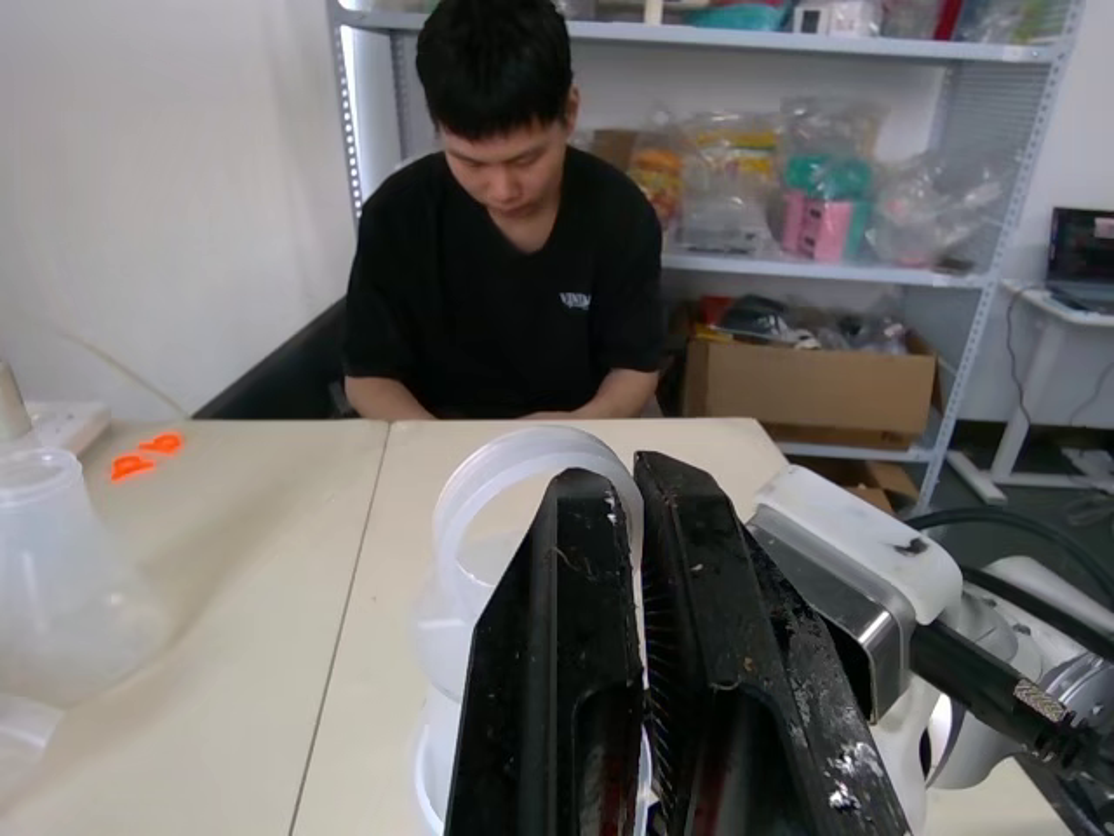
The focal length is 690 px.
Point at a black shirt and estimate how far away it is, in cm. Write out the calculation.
Position in the image: (489, 330)
Edges: (350, 287), (658, 280)
Apparent size = √((658 − 350)² + (287 − 280)²) = 308 px
Actual size ≈ 45.0 cm
Depth = focal length × actual size / apparent size = 690 × 45.0 / 308 = 100.8 cm
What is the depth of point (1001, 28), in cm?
143.5
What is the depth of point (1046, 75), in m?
1.41
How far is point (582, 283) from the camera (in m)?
0.99
